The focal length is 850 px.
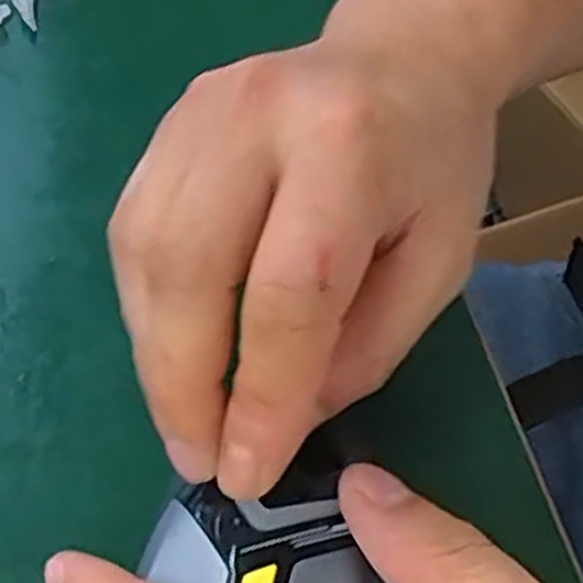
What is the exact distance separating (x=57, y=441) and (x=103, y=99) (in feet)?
0.52

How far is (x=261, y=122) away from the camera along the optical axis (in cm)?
21.1

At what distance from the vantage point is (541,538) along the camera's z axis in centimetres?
36.0

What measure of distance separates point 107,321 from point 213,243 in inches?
3.68

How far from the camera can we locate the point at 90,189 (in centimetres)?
31.4

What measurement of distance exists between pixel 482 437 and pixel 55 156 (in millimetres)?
216

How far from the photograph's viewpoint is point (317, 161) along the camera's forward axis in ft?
0.66

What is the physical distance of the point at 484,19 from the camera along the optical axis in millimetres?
273

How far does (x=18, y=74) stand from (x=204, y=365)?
0.20 meters

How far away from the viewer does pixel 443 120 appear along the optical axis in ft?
0.76

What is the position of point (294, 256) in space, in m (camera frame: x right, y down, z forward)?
(0.000, -0.008, 0.194)

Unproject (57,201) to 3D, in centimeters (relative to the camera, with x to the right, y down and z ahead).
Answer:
(-8.7, -3.4, 30.9)

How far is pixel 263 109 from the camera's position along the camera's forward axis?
8.38 inches

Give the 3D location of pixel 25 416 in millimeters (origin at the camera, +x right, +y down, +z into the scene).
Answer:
(-84, 39, 259)

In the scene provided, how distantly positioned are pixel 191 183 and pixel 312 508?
0.283 feet

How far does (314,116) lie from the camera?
8.18 inches

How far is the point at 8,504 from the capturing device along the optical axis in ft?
0.79
